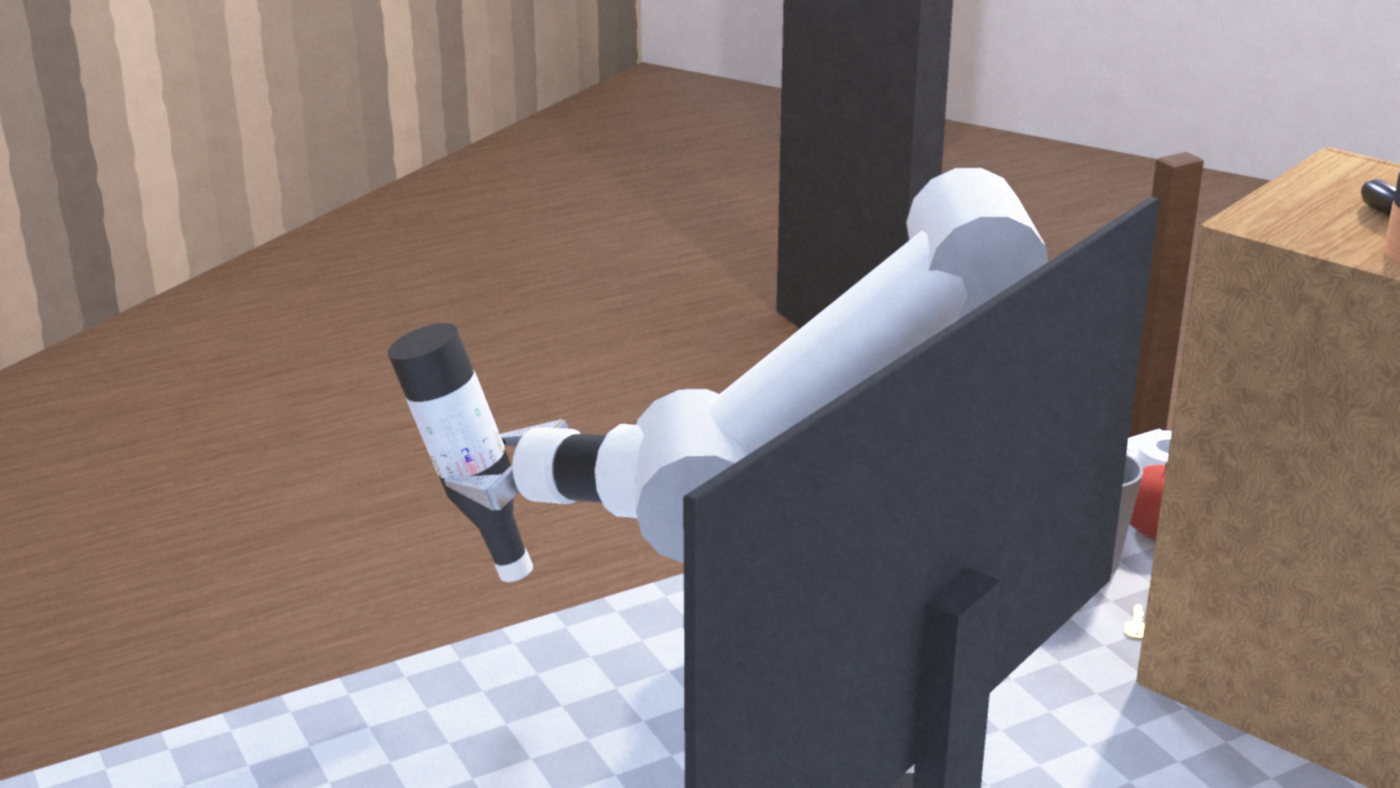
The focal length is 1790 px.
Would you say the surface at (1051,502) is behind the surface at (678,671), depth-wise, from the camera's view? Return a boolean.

False

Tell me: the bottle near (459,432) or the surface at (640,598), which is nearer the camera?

bottle near (459,432)

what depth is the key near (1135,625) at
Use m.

1.64

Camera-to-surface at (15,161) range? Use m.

3.65

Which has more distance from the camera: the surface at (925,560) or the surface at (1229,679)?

surface at (1229,679)

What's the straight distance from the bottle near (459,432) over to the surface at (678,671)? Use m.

0.30

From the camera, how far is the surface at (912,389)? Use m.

1.09

